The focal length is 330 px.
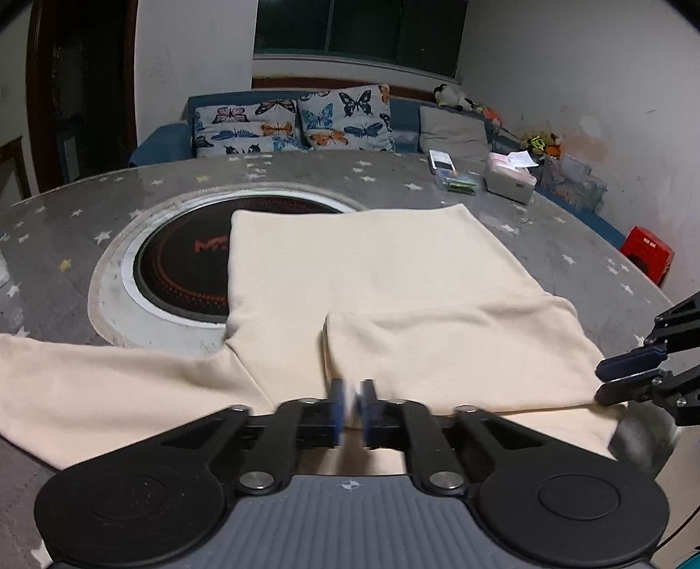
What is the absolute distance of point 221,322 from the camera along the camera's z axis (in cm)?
21.6

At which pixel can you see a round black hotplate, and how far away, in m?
(183, 267), 0.262 m

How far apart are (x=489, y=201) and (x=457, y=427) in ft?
1.576

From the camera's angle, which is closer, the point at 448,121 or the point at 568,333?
the point at 568,333

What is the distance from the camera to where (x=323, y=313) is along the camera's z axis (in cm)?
22.6

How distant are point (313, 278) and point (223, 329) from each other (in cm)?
8.2

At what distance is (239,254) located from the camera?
26.5cm

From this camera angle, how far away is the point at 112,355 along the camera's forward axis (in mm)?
161

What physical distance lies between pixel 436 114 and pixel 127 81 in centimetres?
213.9

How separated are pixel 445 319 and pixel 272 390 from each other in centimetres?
12.9

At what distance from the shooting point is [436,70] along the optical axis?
8.387 ft

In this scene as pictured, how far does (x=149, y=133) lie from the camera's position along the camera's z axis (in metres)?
1.571

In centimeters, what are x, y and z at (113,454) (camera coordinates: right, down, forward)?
(-5.7, 3.5, 5.6)

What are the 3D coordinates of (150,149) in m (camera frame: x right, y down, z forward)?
(-0.857, -0.666, 1.068)

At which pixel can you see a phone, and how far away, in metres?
[440, 159], 0.596 metres

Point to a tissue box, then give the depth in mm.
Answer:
(509,181), 493 mm

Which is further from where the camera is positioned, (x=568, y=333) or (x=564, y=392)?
(x=568, y=333)

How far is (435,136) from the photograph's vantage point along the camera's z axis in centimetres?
205.0

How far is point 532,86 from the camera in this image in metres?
1.883

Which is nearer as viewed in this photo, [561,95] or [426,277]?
[426,277]
